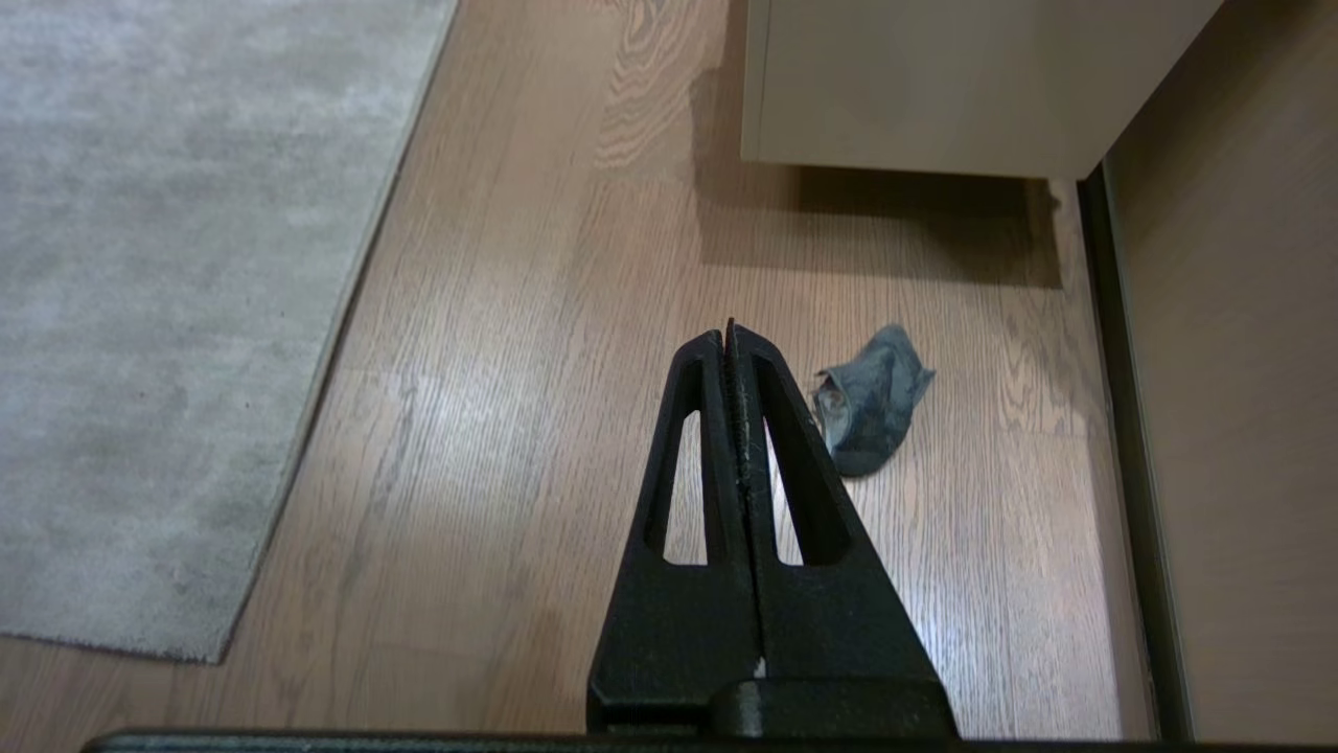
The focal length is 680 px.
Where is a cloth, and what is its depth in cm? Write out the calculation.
Pixel: (868, 408)
Endpoints: (845, 362), (900, 442)
Size in pixels = √((900 - 845)² + (442 - 362)²) = 97 px
Physical size ≈ 10.1 cm
Depth = focal length · physical size / size in pixels = 680 · 10.1 / 97 = 70.8 cm
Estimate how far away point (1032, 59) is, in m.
0.610
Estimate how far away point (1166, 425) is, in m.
0.645
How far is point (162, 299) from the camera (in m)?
0.861
